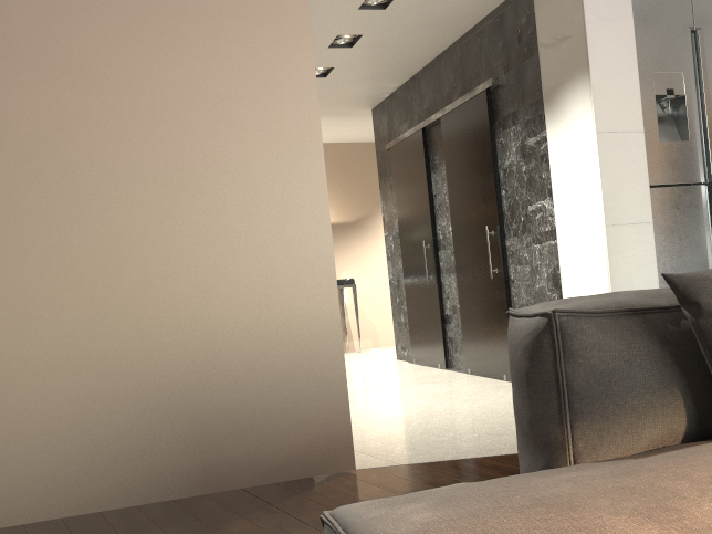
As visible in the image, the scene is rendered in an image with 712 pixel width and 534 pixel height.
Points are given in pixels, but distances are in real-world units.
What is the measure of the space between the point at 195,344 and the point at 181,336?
59 mm

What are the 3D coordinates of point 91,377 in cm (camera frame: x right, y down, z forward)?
(-100, 42, 389)

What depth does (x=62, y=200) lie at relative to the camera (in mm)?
3900

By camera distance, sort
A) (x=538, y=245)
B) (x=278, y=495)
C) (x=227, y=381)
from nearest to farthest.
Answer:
(x=278, y=495), (x=227, y=381), (x=538, y=245)

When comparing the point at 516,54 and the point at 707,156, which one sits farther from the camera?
the point at 516,54

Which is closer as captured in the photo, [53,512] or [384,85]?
[53,512]

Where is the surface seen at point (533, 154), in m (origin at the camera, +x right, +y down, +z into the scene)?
(1.10, -0.70, 5.99)

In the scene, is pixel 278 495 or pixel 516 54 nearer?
pixel 278 495

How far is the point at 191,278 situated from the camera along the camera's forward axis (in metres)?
3.99

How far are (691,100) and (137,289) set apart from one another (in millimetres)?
3308

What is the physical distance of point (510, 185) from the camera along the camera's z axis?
641 centimetres

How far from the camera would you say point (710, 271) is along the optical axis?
5.74ft

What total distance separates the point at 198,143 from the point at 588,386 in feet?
8.35

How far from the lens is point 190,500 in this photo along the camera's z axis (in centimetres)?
388

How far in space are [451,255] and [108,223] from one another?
13.7ft

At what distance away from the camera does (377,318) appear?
38.9 ft

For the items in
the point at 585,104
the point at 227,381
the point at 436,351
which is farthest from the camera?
the point at 436,351

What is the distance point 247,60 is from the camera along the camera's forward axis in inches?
160

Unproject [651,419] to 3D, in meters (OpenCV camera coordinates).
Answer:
(0.56, 0.29, 1.79)

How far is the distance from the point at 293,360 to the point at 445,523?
2.70 m

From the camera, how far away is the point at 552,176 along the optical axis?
18.9 ft

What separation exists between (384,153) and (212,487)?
232 inches

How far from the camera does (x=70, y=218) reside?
12.8 feet
